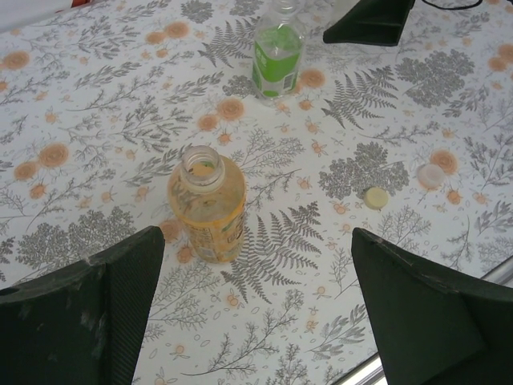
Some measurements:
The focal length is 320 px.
How wide must the gripper open to fit around the white cap at (430, 175)? about 3.4 centimetres
Compare the amber-yellow bottle at (206, 204) with the short green-labelled bottle at (278, 56): which one is closer to the camera? the amber-yellow bottle
6 centimetres: is the yellowish cap at (375, 197) wider than that? (yes/no) no
What is the true 3D distance from the amber-yellow bottle at (206, 204) to the yellowish cap at (375, 197)? about 27.7 centimetres
Please report the distance between the lens and the white cap at (430, 175). about 43.1 centimetres
If I'm looking through this camera, how far away is the yellowish cap at (375, 197)? about 42.1 centimetres
